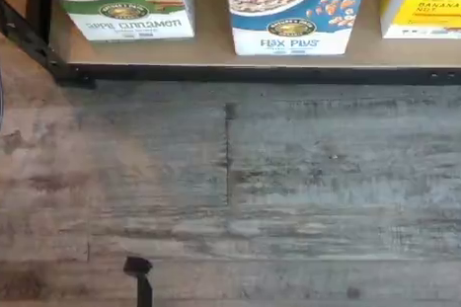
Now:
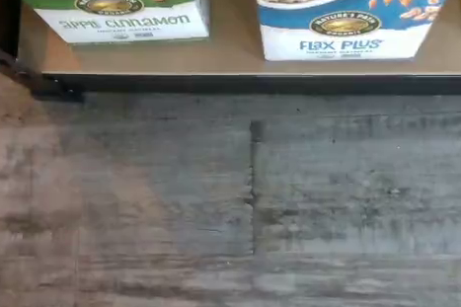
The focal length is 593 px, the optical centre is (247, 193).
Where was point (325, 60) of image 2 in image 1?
[279, 55]
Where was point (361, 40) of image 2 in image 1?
[304, 40]
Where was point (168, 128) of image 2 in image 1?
[161, 109]
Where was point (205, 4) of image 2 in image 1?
[192, 12]
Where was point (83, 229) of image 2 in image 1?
[94, 186]
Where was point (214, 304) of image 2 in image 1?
[197, 243]
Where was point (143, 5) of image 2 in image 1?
[148, 12]
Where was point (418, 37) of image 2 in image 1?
[343, 38]
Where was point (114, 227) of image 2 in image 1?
[118, 185]
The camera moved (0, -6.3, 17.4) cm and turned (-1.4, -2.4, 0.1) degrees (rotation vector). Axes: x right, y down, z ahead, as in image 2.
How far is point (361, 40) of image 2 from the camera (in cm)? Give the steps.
In image 1: (304, 40)
Lens distortion: small
Without the rotation = (304, 40) rotated by (1.4, 2.4, -0.1) degrees = (329, 24)
Parallax in x = 329 − 361 = -32 px
Pixels from centre = 329 − 247 = 82 px
Depth = (focal length × move right − pixels from centre × move ahead) / parallax = (593 × 0 − 82 × 17.4) / (-32) = (0 − 1426.8) / (-32) = -1426.8 / (-32) = 44.6 cm
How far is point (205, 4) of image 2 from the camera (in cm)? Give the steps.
In image 1: (192, 12)
Lens distortion: small
Without the rotation = (192, 12) rotated by (1.4, 2.4, -0.1) degrees = (216, -3)
Parallax in x = 216 − 205 = 11 px
Pixels from centre = 216 − 247 = -31 px
Depth = (focal length × move right − pixels from centre × move ahead) / parallax = (593 × 0 − (-31) × 17.4) / 11 = (0 − (-539.4)) / 11 = 539.4 / 11 = 49.0 cm
